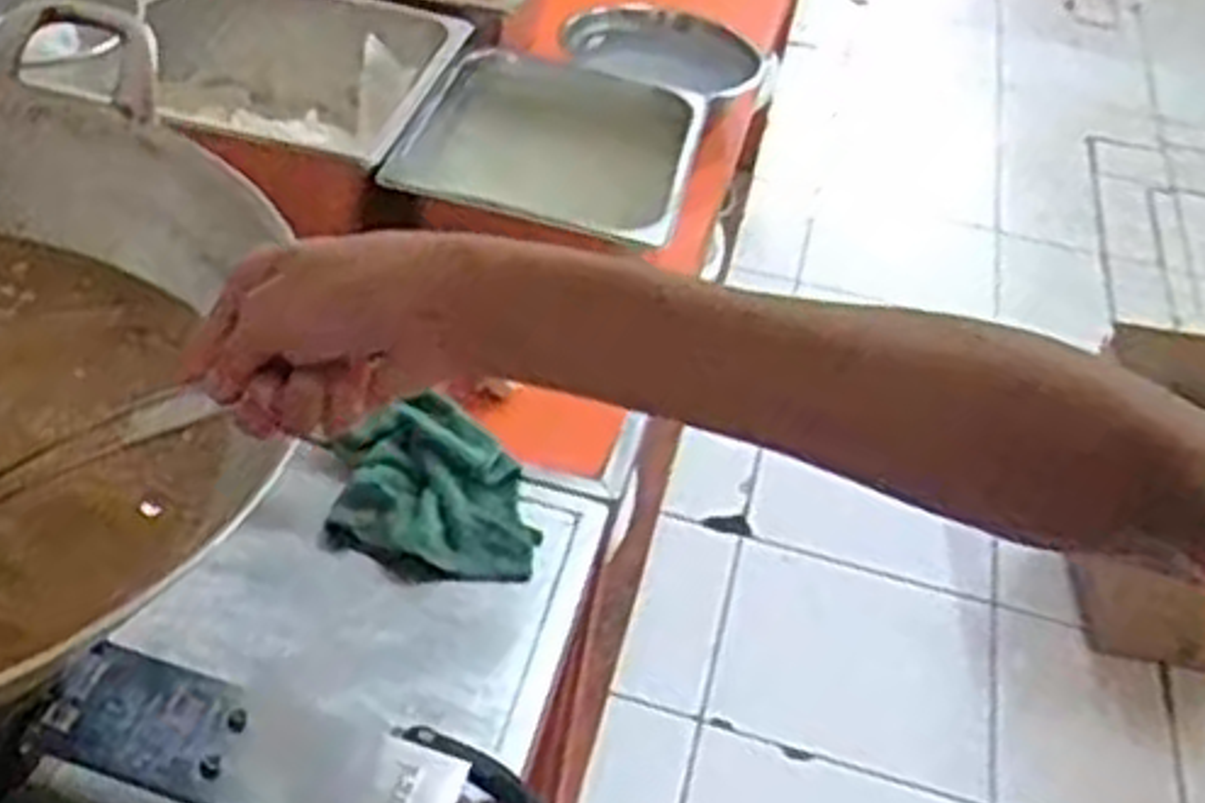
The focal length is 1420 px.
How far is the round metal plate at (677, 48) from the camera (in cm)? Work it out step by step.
Edge pixels: (568, 19), (767, 77)
Real span ≈ 23.3 cm
Span in the image = √((767 - 568)² + (77 - 19)²) = 207 px
Distance from the camera = focal length × real span / span in the image = 1420 × 23.3 / 207 = 159.8 cm
